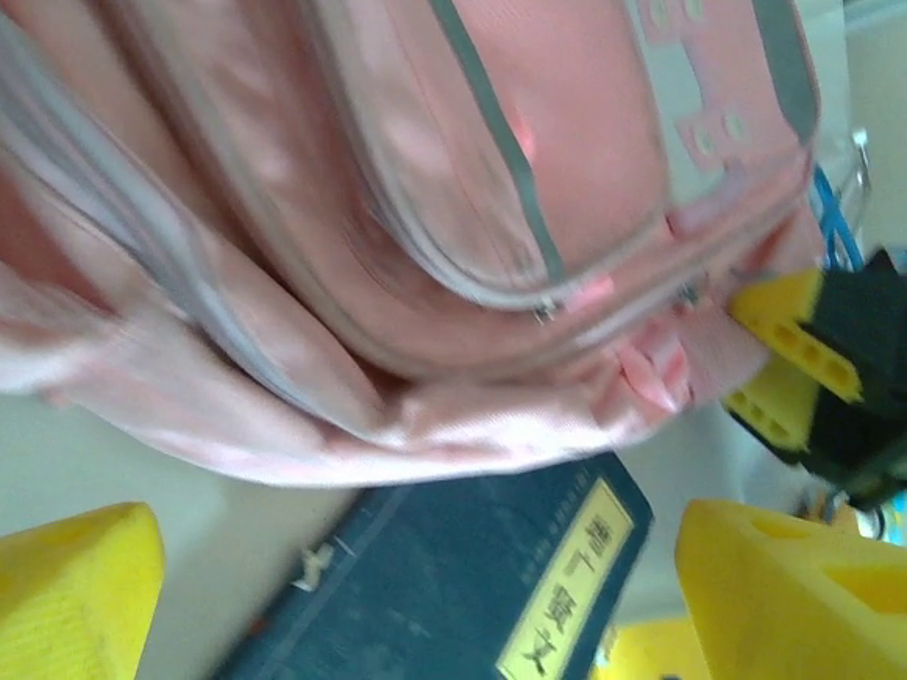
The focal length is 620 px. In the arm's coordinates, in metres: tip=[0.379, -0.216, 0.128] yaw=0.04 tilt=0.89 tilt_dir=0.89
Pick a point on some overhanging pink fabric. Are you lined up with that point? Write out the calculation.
Overhanging pink fabric: pixel (377, 166)
Going straight down, the gripper lands at: (238, 482)
Error right in the image ~ 0.013 m
Error up in the image ~ 0.070 m
Image right, in the arm's axes = (cos(yaw), sin(yaw)) = (cos(0.04), sin(0.04)) = (0.999, 0.040)
Image up, in the arm's axes = (-sin(yaw), cos(yaw)) = (-0.040, 0.999)
Move = error right * image right + error up * image up = 0.013 * (0.999, 0.040) + 0.070 * (-0.040, 0.999) = (0.010, 0.070) m
Goal = tip + move = (0.379, -0.216) + (0.010, 0.070) = (0.389, -0.146) m
Length of the move = sqrt(0.010**2 + 0.070**2) = 0.071 m
Lined up (within 0.02 m)? 0.071 >= 0.02, so no
